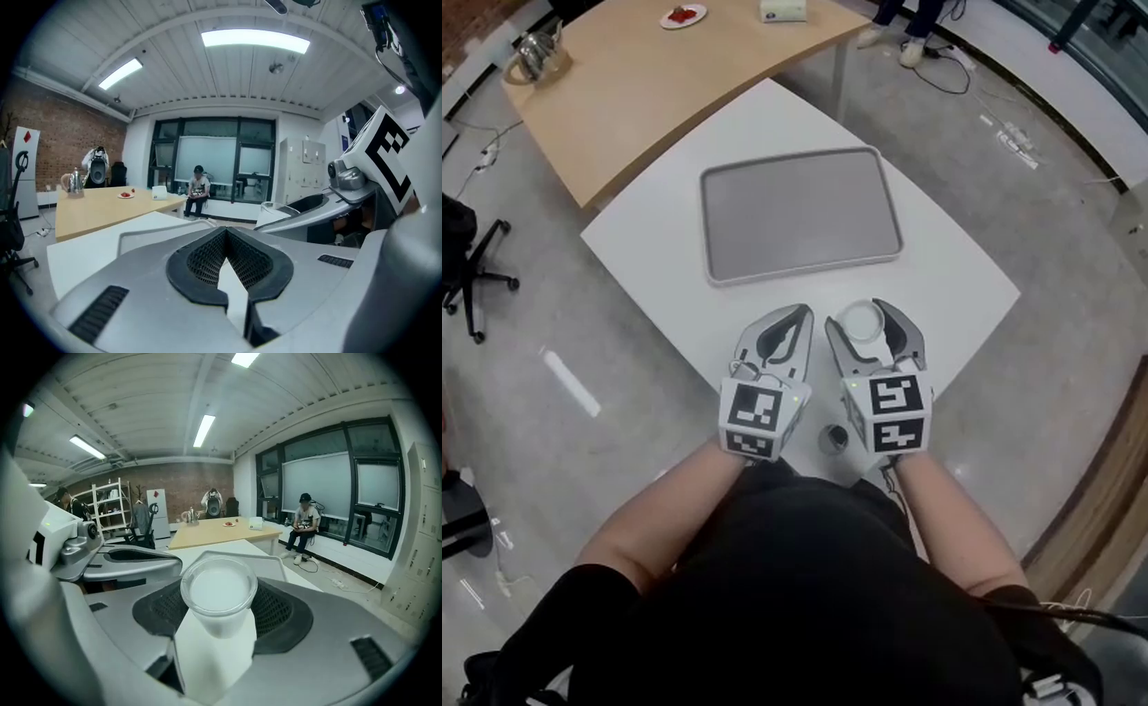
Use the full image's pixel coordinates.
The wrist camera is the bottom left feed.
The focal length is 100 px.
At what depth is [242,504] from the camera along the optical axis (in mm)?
3647

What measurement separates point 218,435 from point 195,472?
148.3 cm

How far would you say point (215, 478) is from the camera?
144.63 inches

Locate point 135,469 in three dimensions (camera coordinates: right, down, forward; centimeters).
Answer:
(-285.9, -191.9, 257.3)

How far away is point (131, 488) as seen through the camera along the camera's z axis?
269.4 cm

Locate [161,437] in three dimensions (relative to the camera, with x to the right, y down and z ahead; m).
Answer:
(-1.535, -2.281, 1.923)

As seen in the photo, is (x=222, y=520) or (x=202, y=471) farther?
(x=202, y=471)

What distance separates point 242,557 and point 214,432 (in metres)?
3.060

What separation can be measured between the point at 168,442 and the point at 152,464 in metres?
1.000

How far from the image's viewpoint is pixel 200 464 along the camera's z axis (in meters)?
3.350

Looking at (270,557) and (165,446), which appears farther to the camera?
(165,446)

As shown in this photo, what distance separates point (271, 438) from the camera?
1.921m

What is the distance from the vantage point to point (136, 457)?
2511mm

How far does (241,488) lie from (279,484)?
1.447 m

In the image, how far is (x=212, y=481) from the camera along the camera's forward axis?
3.661 metres

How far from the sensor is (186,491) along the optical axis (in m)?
3.408

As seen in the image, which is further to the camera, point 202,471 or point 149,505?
point 202,471
